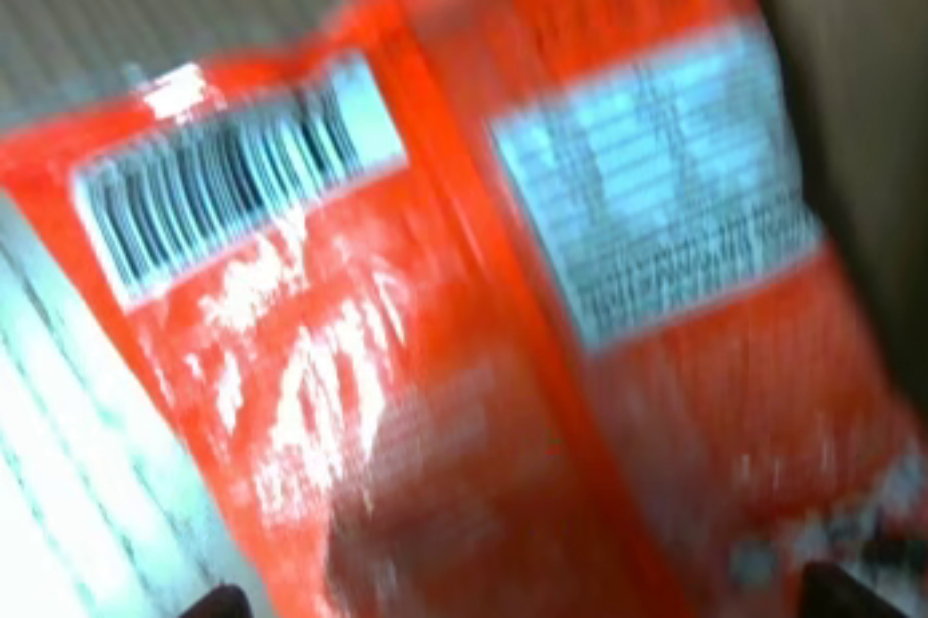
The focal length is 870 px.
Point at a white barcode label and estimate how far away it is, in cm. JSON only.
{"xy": [183, 191], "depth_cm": 10.7}
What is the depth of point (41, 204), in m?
0.110
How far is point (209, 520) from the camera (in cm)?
14.0
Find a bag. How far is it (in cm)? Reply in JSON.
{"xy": [434, 234], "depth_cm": 10.8}
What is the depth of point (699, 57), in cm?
10.9
